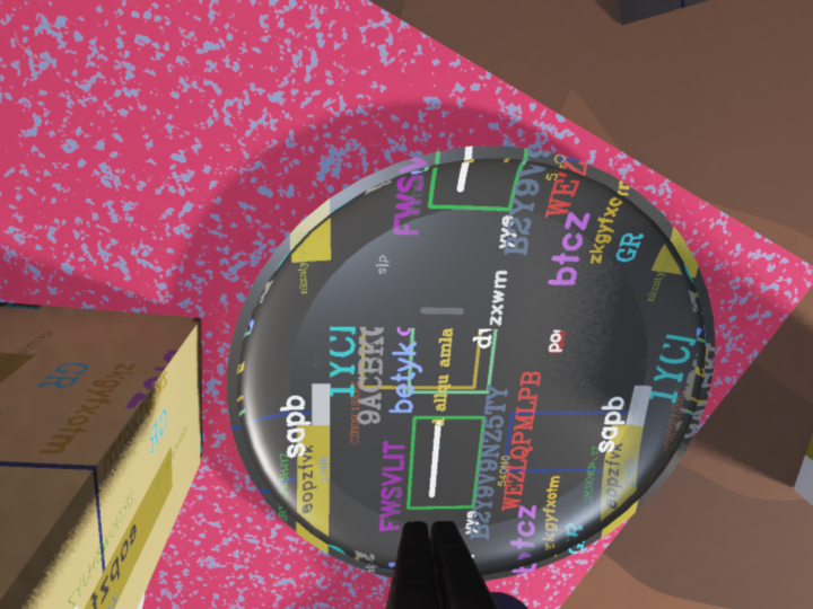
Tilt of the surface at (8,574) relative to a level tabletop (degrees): 90
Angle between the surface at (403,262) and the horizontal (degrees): 0
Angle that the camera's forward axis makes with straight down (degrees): 21
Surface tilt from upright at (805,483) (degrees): 0
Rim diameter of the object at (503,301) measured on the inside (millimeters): 175
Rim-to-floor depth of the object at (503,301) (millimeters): 10
